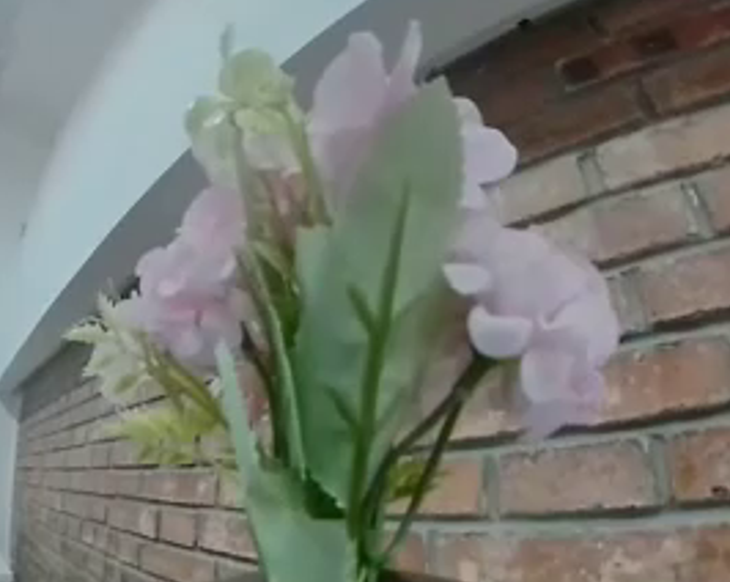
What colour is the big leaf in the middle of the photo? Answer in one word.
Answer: Green
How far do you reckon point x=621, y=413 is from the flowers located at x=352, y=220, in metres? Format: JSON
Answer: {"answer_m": 0.254}
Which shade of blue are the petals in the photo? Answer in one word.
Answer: Pink
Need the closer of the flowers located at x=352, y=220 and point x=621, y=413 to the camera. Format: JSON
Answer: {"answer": "flowers located at x=352, y=220"}
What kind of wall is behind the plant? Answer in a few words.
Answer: A reddish-brown brick wall
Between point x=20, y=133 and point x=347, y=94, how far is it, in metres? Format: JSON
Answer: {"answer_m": 3.106}
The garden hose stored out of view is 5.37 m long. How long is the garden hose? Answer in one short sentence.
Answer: The garden hose is 5.37 m long.
